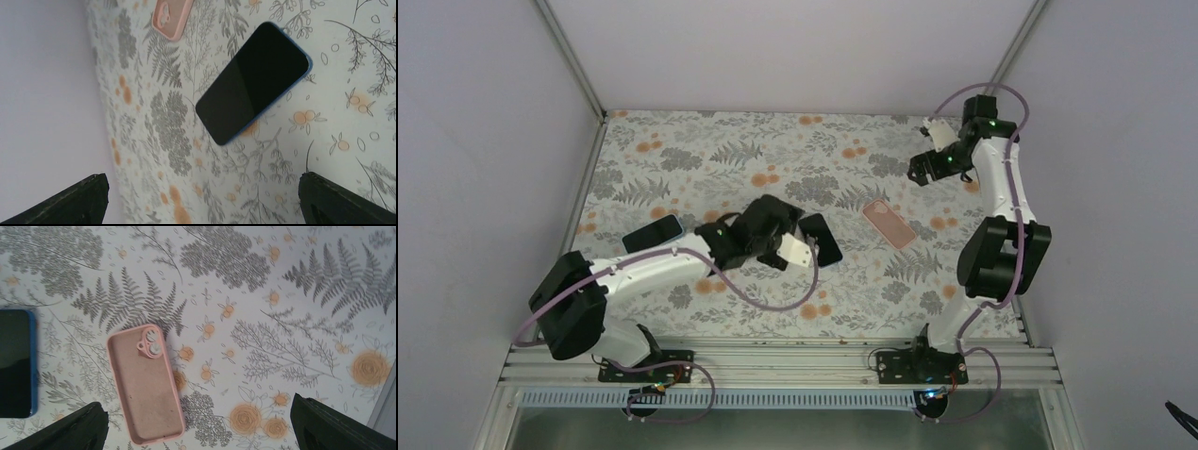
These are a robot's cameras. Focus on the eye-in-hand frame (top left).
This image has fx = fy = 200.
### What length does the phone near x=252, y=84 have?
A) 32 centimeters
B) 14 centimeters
B)

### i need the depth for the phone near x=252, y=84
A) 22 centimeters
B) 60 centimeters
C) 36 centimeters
A)

